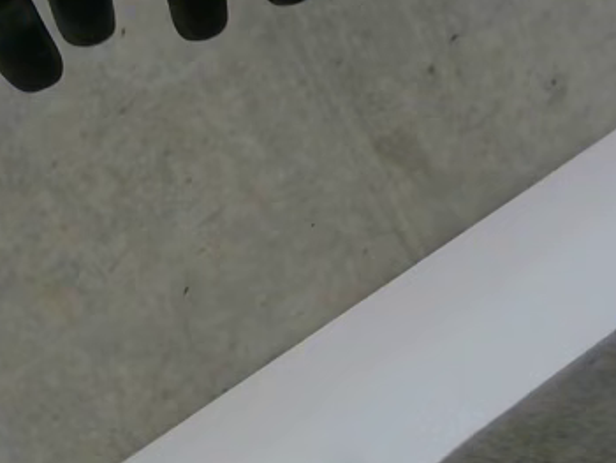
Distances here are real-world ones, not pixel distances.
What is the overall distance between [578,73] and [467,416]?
471mm

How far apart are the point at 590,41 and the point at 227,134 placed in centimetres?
38.7

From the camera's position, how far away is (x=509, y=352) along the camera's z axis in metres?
0.408

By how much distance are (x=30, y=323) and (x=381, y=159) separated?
347mm

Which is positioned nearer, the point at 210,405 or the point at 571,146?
the point at 210,405

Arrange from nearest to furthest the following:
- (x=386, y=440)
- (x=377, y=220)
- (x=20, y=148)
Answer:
(x=386, y=440)
(x=20, y=148)
(x=377, y=220)

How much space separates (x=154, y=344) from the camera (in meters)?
0.612

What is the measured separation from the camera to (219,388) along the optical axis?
0.628 m

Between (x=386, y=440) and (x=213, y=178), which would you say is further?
(x=213, y=178)

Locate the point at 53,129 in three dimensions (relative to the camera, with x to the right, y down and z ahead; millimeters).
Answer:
(-213, -85, 582)

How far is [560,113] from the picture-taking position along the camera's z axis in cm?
70.9

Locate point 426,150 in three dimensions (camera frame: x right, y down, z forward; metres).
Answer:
(0.115, -0.078, 0.672)

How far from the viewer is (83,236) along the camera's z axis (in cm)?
59.2

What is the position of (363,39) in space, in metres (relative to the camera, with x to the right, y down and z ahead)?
(0.051, -0.178, 0.650)

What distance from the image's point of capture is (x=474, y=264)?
0.580 meters

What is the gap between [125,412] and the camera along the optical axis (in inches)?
23.94

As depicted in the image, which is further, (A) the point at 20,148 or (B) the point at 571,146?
(B) the point at 571,146

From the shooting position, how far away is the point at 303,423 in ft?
1.549

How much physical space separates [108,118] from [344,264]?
249mm

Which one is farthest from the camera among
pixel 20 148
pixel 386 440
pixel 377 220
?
pixel 377 220

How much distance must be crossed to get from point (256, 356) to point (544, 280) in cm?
27.8

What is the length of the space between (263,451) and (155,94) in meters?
0.318

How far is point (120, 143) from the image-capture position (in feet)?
1.958
